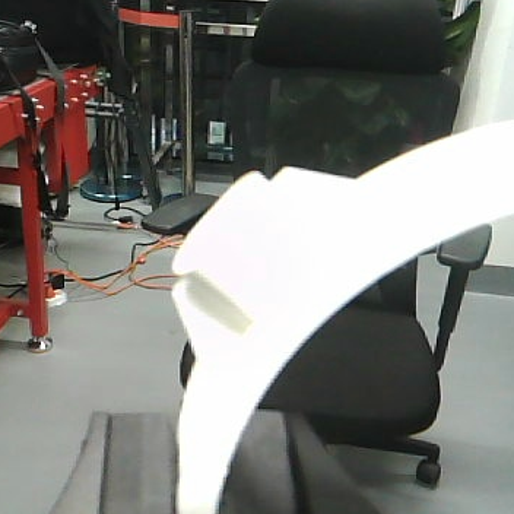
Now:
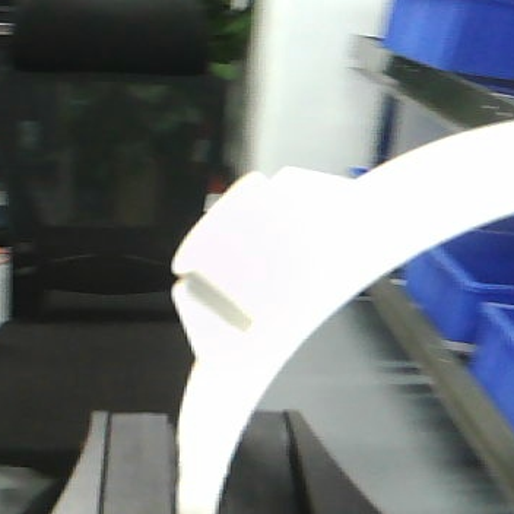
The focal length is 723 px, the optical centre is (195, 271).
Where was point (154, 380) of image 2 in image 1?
[349, 362]
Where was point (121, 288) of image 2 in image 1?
hidden
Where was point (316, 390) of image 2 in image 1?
out of view
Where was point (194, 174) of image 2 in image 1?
hidden
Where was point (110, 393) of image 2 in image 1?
[306, 367]
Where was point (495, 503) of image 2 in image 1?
out of view
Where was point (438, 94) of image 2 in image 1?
out of view
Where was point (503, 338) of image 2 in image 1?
out of view
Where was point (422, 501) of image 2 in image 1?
out of view
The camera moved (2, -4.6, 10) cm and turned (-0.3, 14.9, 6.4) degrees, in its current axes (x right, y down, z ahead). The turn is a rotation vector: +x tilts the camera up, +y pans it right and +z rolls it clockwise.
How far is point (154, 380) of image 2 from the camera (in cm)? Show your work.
Same point in image 1: (349, 362)
Lens distortion: small
Without the rotation = (349, 362) rotated by (0.3, -14.9, -6.4) degrees = (168, 349)
Shift in y = 349 - 380 = -31 px
Pixels from centre = 349 - 271 = 78 px
Depth = (focal length * move down - pixels from centre * move ahead) / shift = (723 * (-4.6) - 78 * 10) / (-31) = (-3325.8 - 780) / (-31) = -4105.8 / (-31) = 132.4 cm
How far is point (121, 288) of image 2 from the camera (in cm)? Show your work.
Same point in image 1: hidden, so can't triangulate
Depth: about 157.3 cm
